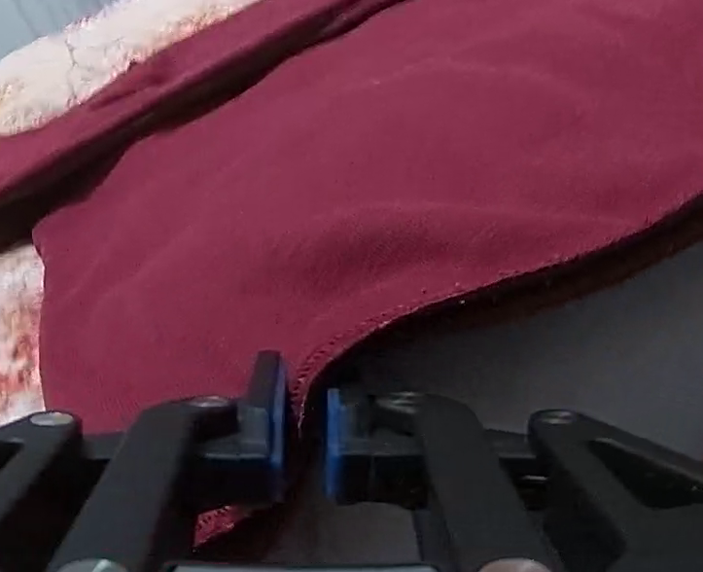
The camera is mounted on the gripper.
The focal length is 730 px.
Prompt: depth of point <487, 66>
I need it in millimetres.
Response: Measured from the camera, point <487, 66> is 261 millimetres away.

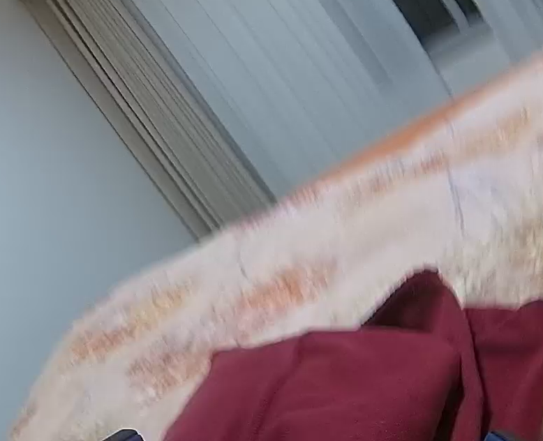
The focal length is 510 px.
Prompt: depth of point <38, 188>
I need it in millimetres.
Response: Measured from the camera, point <38, 188> is 2327 millimetres away.

